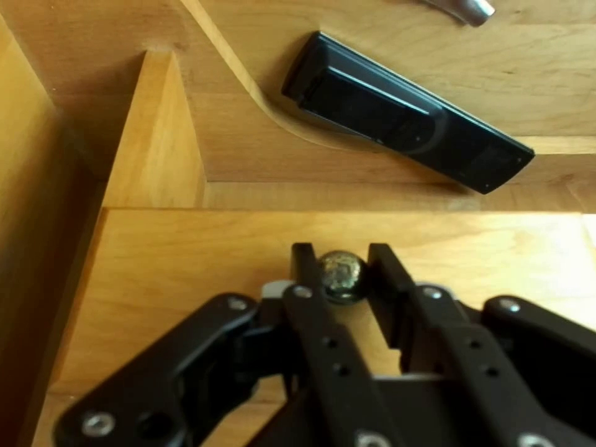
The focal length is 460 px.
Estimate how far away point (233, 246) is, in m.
0.187
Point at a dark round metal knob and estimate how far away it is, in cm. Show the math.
Pixel: (344, 269)
Edge pixels: (342, 251), (342, 303)
Span in the image = 303 - 251 = 52 px
Actual span ~ 1.9 cm
Depth = focal length * actual span / span in the image = 460 * 1.9 / 52 = 16.8 cm
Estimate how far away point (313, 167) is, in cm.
38.6
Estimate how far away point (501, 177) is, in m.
0.356
